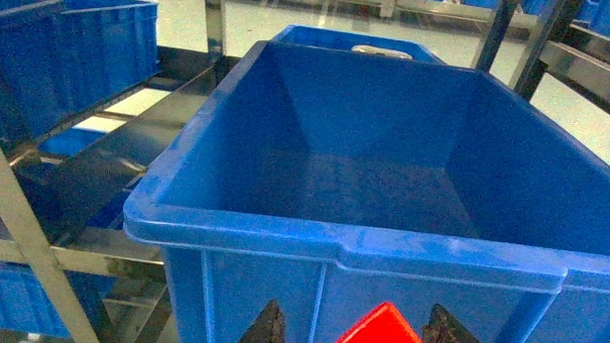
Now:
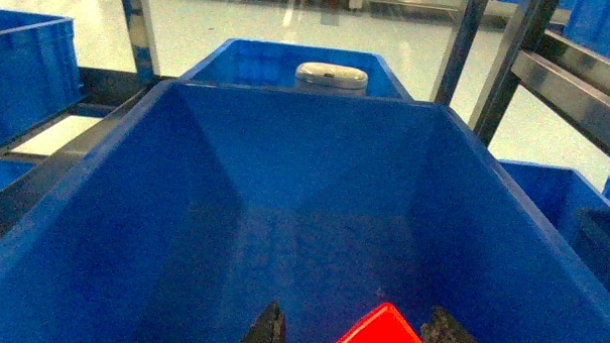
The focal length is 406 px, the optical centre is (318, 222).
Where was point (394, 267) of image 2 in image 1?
[438, 202]
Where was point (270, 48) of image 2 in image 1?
[325, 35]
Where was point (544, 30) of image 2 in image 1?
[570, 24]
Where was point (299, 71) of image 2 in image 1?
[354, 50]
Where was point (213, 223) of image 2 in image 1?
[287, 162]
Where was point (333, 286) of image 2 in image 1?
[389, 209]
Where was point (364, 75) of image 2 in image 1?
[408, 56]
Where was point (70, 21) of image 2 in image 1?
[155, 5]
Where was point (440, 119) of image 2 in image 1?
[482, 82]
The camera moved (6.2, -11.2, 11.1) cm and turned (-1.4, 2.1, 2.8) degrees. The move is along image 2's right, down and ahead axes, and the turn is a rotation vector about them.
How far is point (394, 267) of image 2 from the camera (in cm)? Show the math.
Same point in image 1: (438, 202)
Lens distortion: small
With the camera's turn undone = (438, 202) rotated by (1.4, -2.1, -2.8) degrees = (421, 187)
Parallax in y = 187 - 267 = -80 px
Pixels from centre = 187 - 222 = -35 px
Depth = (focal length × move down - pixels from centre × move ahead) / parallax = (406 × (-11.2) - (-35) × 11.1) / (-80) = (-4547.2 - (-388.5)) / (-80) = -4158.7 / (-80) = 52.0 cm
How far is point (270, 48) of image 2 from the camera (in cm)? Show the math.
Same point in image 1: (325, 35)
Lens distortion: small
With the camera's turn undone = (325, 35) rotated by (1.4, -2.1, -2.8) degrees = (301, 23)
Parallax in x = 301 - 270 = 31 px
Pixels from centre = 301 - 318 = -17 px
Depth = (focal length × move right - pixels from centre × move ahead) / parallax = (406 × 6.2 - (-17) × 11.1) / 31 = (2517.2 - (-188.7)) / 31 = 2705.9 / 31 = 87.3 cm
